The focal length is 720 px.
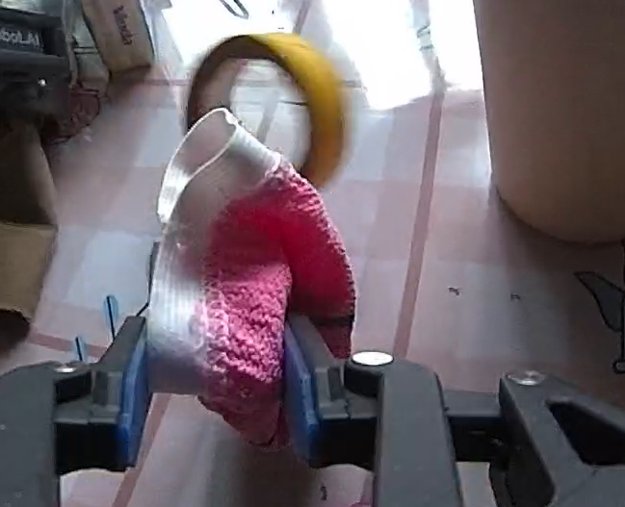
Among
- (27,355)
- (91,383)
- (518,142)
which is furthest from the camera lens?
(27,355)

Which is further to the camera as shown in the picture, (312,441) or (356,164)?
(356,164)

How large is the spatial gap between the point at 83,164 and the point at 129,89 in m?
0.046

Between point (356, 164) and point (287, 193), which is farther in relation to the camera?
point (356, 164)

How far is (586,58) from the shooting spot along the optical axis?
6.07 inches

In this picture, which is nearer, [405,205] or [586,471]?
[586,471]

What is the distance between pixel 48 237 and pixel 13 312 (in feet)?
0.106

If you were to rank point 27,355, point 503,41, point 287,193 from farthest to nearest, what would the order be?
1. point 27,355
2. point 503,41
3. point 287,193

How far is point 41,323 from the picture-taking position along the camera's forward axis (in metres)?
0.233

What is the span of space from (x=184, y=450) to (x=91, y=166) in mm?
131

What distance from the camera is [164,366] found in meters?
0.124

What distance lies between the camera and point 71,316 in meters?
0.234

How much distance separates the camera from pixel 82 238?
25.4 centimetres

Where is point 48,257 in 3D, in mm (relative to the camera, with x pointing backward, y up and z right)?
(-250, -3, -96)

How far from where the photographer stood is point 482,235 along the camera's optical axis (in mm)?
231

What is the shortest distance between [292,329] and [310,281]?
0.56 inches

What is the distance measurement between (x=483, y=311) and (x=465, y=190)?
4.9 cm

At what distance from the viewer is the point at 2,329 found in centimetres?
23.3

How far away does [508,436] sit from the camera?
8.9cm

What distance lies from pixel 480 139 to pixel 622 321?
0.088 m

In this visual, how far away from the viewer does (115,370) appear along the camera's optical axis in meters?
0.105

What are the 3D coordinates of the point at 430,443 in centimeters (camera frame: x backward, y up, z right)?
(-7.9, -2.2, 1.4)

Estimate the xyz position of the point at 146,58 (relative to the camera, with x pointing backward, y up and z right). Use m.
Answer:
(-0.306, 0.087, -0.074)
